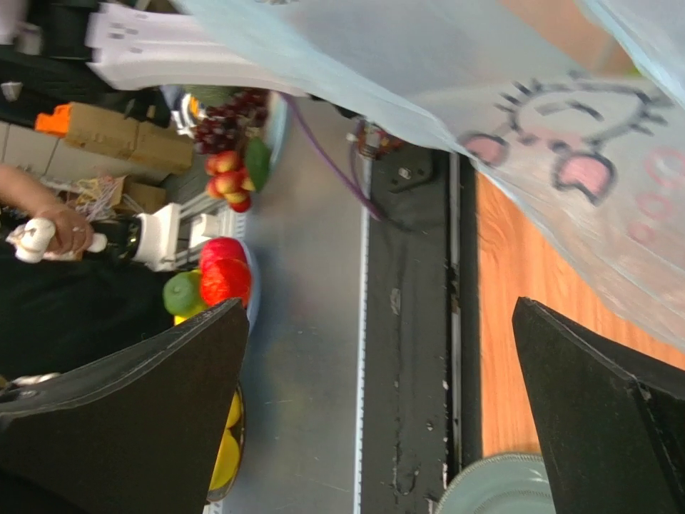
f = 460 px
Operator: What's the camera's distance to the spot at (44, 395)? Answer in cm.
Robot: 7.7 cm
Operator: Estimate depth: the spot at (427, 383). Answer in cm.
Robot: 44.3 cm
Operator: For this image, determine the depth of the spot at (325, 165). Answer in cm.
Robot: 65.3 cm
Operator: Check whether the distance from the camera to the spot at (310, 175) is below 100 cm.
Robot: Yep
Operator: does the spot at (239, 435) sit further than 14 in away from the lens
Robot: Yep
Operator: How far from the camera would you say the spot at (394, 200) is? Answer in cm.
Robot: 51.9 cm
